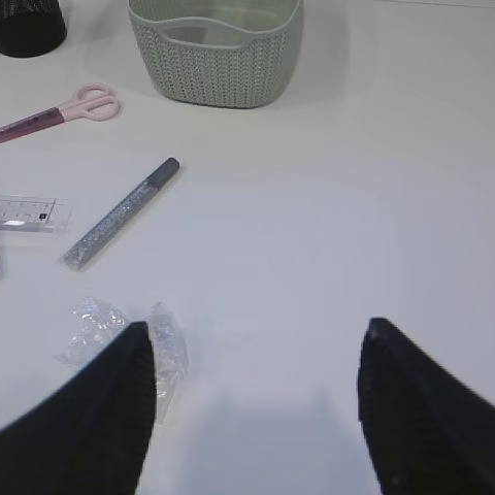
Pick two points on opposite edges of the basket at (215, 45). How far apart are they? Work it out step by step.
Real span ≈ 14.6 cm
Edge pixels: (140, 54), (298, 54)
Span in pixels = 298 - 140 = 158 px
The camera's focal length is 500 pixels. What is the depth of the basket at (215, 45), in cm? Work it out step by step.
Distance = focal length * real span / span in pixels = 500 * 14.6 / 158 = 46.2 cm
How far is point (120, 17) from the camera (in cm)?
59.2
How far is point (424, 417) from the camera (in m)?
0.082
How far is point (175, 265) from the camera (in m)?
0.388
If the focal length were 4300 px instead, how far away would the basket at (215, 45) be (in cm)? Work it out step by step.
Distance = focal length * real span / span in pixels = 4300 * 14.6 / 158 = 397.3 cm
